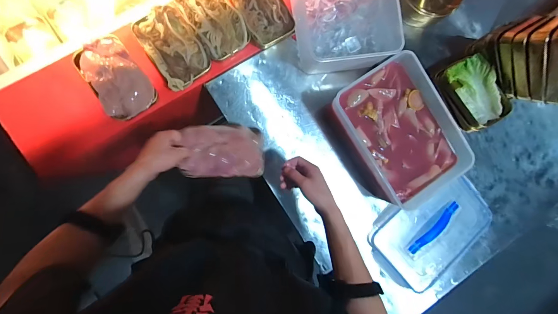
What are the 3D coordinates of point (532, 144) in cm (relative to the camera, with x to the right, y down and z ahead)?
(76.1, -3.9, 83.5)

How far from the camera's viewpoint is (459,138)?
2.149 feet

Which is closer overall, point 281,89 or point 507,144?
point 281,89

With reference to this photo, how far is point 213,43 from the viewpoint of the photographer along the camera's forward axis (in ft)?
2.061

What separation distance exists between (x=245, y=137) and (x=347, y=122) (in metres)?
0.222

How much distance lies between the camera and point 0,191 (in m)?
1.462

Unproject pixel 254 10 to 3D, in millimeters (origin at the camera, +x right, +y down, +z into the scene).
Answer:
(-58, -339, 647)

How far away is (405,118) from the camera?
26.23 inches

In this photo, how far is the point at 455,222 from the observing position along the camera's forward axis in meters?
0.758

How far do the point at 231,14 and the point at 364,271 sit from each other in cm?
61.8

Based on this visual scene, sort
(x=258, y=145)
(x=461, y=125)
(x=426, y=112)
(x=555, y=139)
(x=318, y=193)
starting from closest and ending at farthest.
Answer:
(x=318, y=193) → (x=258, y=145) → (x=426, y=112) → (x=461, y=125) → (x=555, y=139)

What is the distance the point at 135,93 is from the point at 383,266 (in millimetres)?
735

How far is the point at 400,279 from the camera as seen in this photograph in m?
0.733

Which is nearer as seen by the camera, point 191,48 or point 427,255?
point 191,48

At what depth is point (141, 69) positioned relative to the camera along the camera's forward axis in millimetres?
628

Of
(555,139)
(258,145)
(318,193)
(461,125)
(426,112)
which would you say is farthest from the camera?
(555,139)

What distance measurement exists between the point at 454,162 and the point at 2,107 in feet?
3.378

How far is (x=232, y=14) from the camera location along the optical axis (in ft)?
2.124

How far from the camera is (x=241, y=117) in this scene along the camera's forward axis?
68.7 centimetres

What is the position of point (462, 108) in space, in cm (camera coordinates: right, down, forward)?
(47.4, -12.7, 72.1)

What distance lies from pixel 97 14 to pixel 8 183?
4.218ft

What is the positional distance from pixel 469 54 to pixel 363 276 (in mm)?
649
